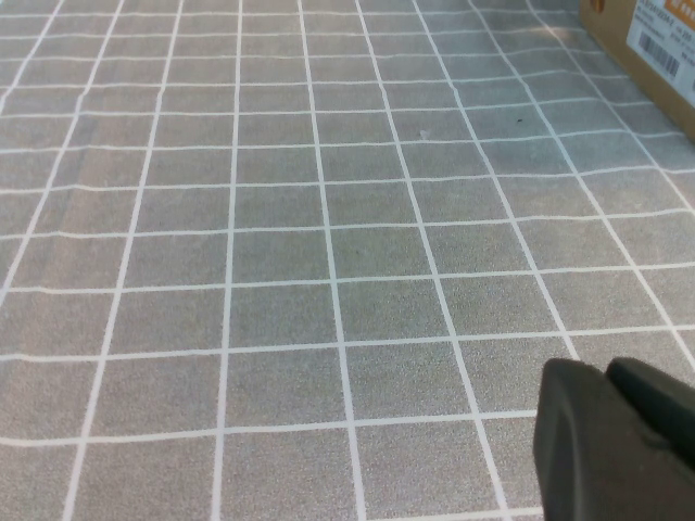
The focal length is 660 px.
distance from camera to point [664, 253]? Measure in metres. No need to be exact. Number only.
0.33
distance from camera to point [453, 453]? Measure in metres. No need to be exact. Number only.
0.24
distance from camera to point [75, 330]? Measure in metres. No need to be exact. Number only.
0.28
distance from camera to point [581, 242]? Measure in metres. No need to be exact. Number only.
0.33
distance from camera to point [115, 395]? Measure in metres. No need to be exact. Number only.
0.26
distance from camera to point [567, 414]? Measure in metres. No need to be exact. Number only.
0.10
